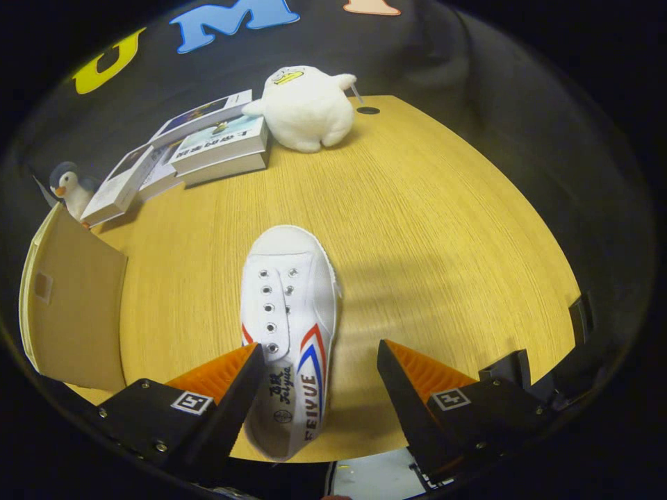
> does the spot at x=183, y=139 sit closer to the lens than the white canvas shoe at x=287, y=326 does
no
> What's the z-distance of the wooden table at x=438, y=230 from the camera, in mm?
252 mm from the camera.
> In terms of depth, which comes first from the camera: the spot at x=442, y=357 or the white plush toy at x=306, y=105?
The spot at x=442, y=357 is nearer the lens.
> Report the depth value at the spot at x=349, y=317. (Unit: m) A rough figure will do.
0.21 m from the camera.
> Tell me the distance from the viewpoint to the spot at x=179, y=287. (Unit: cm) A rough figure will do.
The spot at x=179, y=287 sits about 24 cm away.
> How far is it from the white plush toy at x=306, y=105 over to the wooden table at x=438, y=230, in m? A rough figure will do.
They're about 0.28 m apart.
